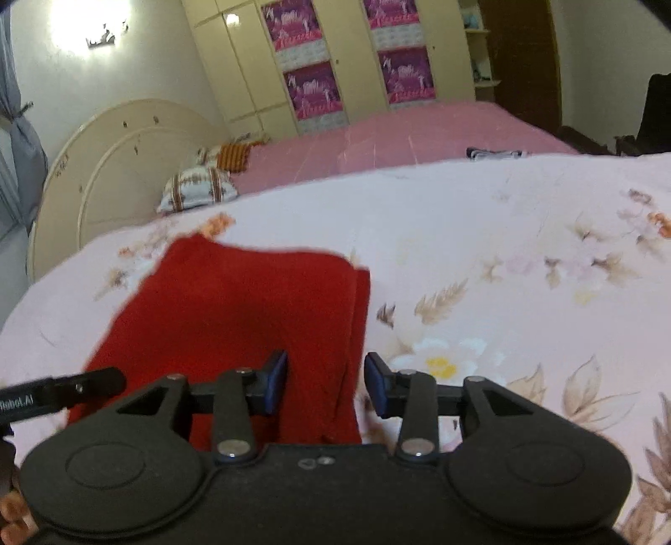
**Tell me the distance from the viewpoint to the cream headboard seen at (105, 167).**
Roughly 110.9 cm from the viewpoint.

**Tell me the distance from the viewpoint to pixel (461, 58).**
Roughly 178.4 cm from the viewpoint.

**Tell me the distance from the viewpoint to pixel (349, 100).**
Roughly 214.4 cm from the viewpoint.

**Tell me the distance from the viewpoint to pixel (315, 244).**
Roughly 32.6 cm from the viewpoint.

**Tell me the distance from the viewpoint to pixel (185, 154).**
Roughly 170.0 cm from the viewpoint.

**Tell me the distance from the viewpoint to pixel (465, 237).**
Roughly 26.8 cm from the viewpoint.

